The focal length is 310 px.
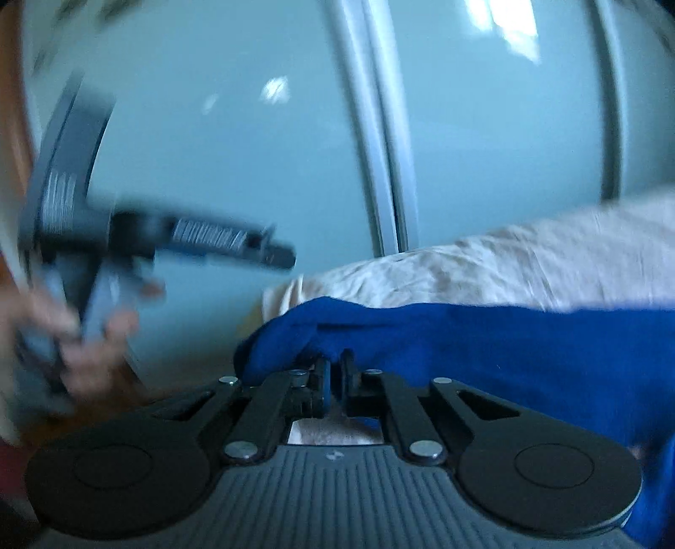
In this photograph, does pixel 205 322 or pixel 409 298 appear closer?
pixel 409 298

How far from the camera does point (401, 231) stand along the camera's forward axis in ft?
2.170

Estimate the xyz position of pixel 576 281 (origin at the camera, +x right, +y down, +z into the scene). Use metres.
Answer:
(0.235, 0.000, 0.242)

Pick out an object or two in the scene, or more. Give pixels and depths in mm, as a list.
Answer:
- blue garment (464, 342): 206 mm

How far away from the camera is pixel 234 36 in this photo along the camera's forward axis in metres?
0.443

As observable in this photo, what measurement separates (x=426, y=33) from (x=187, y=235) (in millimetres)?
639

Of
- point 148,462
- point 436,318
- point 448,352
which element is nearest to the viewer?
point 148,462

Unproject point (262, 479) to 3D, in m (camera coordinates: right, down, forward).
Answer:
(-0.013, 0.035, 0.047)

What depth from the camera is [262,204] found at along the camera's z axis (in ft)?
1.988

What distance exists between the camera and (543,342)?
0.189 metres

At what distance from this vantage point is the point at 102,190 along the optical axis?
0.538 meters

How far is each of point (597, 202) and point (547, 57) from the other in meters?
0.459

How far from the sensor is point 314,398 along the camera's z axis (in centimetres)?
9.3

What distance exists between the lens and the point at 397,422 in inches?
2.57

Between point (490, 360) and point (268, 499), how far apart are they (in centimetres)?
18.5

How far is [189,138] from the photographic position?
52.6 centimetres

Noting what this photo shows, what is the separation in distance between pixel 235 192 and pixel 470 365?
544 millimetres

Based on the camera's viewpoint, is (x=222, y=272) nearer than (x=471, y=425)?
No
